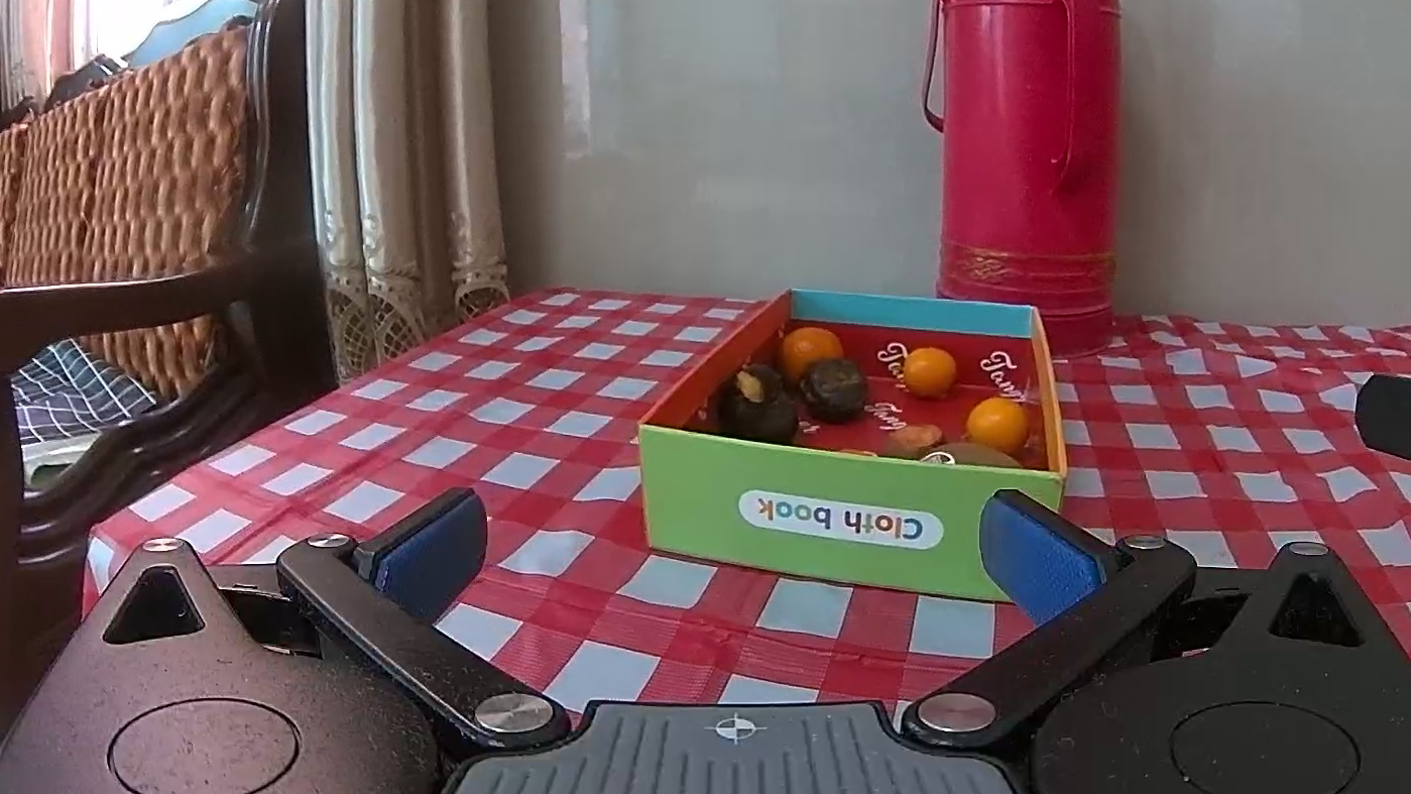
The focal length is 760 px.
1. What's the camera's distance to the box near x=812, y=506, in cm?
approx. 27 centimeters
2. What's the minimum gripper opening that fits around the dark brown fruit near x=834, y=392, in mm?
approx. 39 millimeters
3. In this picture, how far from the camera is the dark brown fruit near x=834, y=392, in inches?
approx. 17 inches
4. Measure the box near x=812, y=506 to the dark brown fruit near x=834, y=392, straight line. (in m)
approx. 0.15 meters
